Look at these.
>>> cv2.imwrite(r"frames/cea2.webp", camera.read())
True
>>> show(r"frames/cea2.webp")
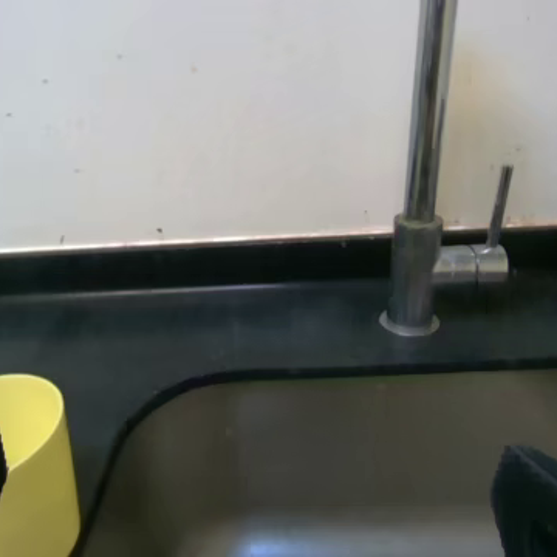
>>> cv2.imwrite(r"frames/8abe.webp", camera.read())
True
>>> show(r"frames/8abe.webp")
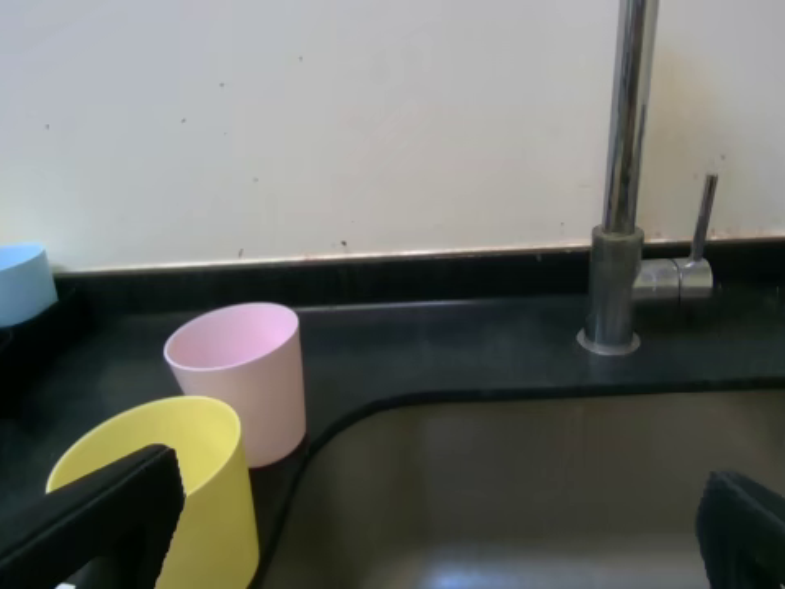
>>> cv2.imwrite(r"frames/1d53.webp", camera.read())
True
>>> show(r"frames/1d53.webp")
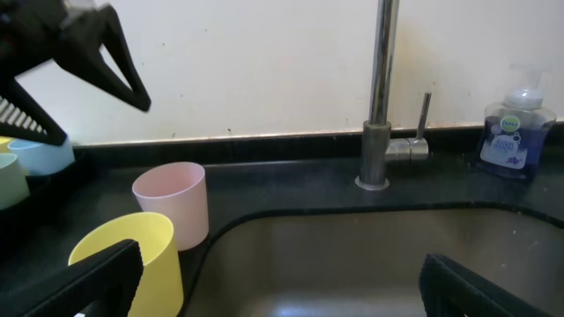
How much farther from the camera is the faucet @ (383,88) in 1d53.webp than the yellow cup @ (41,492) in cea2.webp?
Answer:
13.8 cm
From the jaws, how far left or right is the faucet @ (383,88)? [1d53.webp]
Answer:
11.1 cm right
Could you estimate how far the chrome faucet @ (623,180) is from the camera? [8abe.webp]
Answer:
around 36.4 cm
